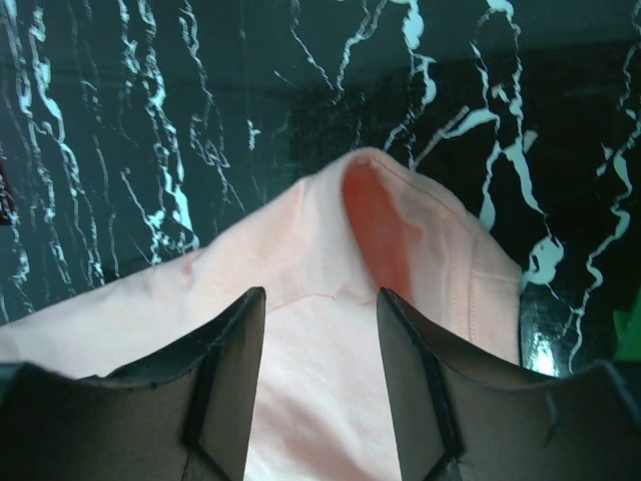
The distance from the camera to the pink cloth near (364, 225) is nineteen centimetres.
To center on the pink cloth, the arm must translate right.
